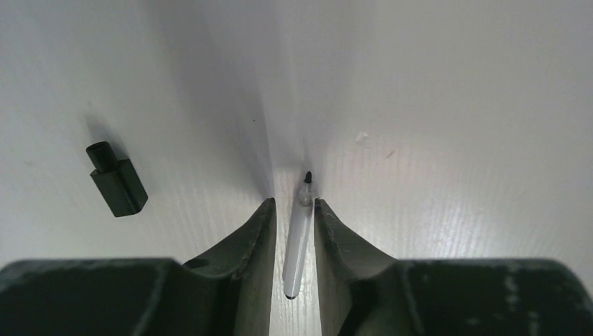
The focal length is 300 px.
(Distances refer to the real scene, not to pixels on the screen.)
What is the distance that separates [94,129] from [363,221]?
136 mm

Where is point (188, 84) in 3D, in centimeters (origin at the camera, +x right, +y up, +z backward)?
(-4.4, 3.4, -12.0)

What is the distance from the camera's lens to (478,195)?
0.163 m

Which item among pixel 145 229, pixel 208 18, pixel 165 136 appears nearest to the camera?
pixel 208 18

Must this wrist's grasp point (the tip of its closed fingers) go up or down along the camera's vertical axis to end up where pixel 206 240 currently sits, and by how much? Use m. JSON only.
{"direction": "down", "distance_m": 0.021}

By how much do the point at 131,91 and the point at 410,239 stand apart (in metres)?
0.162

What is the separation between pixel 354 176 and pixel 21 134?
147 millimetres

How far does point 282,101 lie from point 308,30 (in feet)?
0.096

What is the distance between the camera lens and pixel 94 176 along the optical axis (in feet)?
0.415

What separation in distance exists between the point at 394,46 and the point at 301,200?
0.269 feet

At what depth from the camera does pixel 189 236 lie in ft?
0.526

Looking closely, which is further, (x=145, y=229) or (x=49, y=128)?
(x=145, y=229)

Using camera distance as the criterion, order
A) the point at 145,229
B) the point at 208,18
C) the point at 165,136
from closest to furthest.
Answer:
the point at 208,18
the point at 165,136
the point at 145,229

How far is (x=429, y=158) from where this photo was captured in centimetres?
14.8

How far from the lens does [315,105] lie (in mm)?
129

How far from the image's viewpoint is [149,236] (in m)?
0.158

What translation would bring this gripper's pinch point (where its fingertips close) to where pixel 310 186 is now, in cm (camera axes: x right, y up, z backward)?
(0.8, 0.9, 0.0)

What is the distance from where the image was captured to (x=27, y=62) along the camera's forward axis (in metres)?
0.111

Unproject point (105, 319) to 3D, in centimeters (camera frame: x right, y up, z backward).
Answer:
(-2.0, -1.5, -3.0)

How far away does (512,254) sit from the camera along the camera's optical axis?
0.190 meters

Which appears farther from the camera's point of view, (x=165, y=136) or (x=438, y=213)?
(x=438, y=213)

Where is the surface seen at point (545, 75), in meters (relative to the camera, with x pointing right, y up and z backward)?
(0.109, 0.041, -0.131)

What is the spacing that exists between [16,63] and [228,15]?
8.1 centimetres

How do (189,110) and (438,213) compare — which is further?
(438,213)

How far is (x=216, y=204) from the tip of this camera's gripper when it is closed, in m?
0.039

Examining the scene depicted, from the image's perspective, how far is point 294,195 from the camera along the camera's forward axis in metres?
0.152

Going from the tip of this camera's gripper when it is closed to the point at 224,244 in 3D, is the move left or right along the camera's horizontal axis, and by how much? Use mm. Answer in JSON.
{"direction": "left", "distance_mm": 20}
